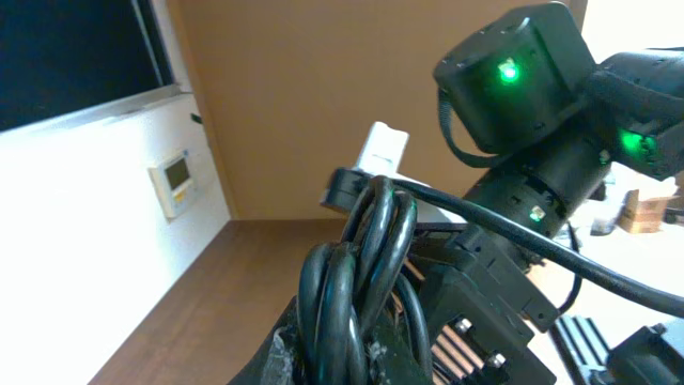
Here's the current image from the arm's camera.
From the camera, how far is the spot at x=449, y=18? ~72.4 cm
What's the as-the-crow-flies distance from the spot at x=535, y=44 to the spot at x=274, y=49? ~72.8 cm
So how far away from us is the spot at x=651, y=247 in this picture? ~192.8 cm
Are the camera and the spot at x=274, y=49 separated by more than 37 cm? yes
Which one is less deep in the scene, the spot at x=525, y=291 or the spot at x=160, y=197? the spot at x=525, y=291
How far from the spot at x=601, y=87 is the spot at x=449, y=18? ~62.6 cm
